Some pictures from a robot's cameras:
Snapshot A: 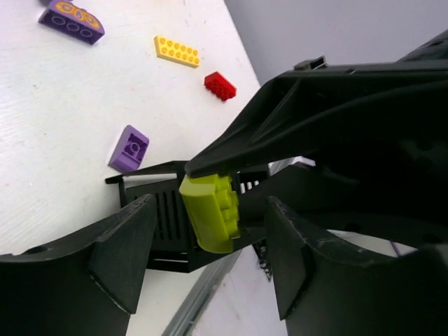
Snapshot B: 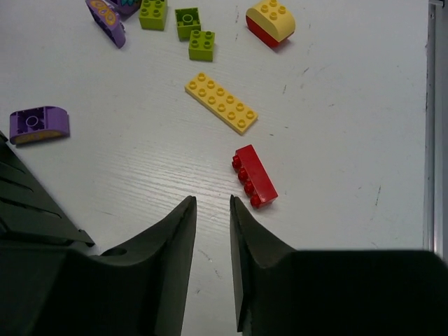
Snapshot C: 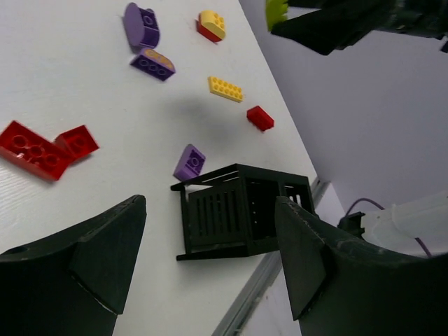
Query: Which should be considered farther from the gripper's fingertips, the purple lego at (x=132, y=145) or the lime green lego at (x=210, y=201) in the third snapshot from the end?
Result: purple lego
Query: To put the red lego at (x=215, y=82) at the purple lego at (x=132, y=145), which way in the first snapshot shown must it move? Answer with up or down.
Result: down
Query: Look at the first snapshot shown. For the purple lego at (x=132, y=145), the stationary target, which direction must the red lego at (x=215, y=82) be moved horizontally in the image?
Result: left
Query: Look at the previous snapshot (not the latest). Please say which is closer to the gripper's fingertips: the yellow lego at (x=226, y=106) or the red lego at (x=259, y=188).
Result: red lego
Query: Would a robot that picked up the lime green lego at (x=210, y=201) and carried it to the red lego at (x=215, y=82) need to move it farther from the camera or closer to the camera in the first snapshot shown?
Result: farther
